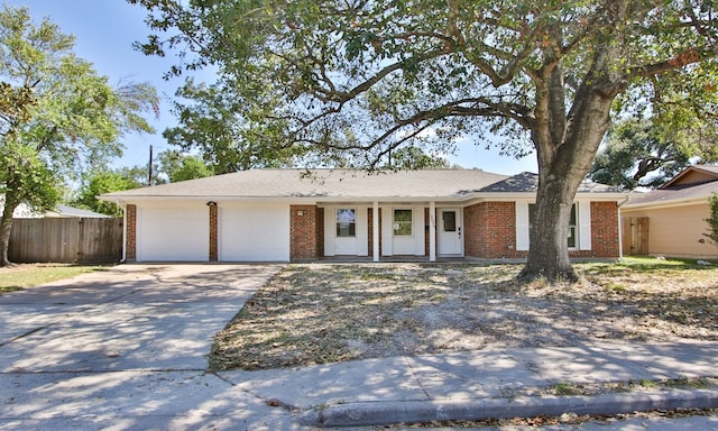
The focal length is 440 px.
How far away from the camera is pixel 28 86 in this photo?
14.5m

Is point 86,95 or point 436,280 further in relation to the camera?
point 86,95

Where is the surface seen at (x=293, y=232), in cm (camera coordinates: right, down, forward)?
(-244, 65, 1652)

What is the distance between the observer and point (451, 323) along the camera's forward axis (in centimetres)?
643

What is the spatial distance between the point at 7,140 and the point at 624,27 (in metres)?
16.2

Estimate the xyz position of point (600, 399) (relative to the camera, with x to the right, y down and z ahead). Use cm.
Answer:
(206, 156, 379)

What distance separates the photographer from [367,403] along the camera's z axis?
3.70m

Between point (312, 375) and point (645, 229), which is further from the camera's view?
point (645, 229)

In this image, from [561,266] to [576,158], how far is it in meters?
2.29

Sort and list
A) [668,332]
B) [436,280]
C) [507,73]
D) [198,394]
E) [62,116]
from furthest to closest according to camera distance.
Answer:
[62,116], [436,280], [507,73], [668,332], [198,394]

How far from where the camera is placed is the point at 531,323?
21.1ft

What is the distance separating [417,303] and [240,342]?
3.38 meters

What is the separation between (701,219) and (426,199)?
10610 mm

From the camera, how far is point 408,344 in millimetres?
5512

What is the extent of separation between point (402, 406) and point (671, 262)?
1608 cm

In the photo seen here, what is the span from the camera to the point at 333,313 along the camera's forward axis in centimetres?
721

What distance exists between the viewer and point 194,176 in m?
33.0

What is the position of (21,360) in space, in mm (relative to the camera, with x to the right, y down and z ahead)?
(-3764, 1622, 4957)

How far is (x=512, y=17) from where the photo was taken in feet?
20.0

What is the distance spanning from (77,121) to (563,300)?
15.6 meters

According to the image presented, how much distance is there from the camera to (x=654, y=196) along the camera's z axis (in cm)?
2062

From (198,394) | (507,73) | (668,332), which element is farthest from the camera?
(507,73)
